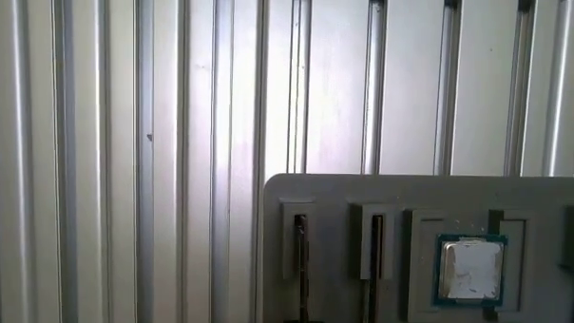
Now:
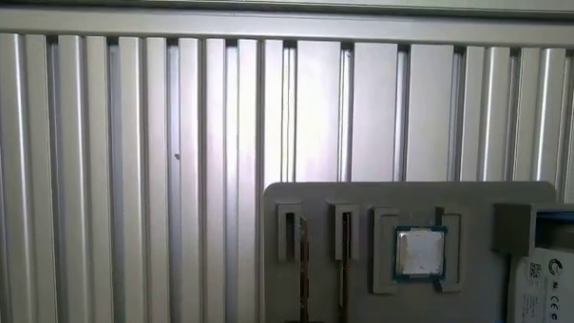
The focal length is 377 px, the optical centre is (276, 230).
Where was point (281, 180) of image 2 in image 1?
[288, 167]
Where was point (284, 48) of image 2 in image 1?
out of view
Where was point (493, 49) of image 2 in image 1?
[570, 2]
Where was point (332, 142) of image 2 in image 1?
[355, 121]
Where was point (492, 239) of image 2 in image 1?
[563, 254]
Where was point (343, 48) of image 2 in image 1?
[372, 0]
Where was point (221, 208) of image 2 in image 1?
[208, 203]
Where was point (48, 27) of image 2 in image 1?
out of view
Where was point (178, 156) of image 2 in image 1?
[151, 136]
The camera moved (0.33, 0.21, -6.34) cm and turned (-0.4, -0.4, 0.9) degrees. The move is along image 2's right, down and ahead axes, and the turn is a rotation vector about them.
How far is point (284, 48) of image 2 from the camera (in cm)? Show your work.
Match in image 1: out of view, so can't triangulate
Depth by eye ≈ 25.3 cm
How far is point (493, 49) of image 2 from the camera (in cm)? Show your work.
Match in image 1: (570, 2)
Lens distortion: small
With the camera's turn undone = (570, 2) rotated by (0.4, 0.4, -0.9) degrees = (572, -8)
Shift in x = 572 - 493 = 79 px
Pixels from centre = 572 - 276 = 296 px
Depth = (focal length · move right - pixels from centre · move ahead) / shift = (377 · 0.33 - 296 · (-6.34)) / 79 = (124.41 - (-1876.64)) / 79 = 2001.05 / 79 = 25.3 cm
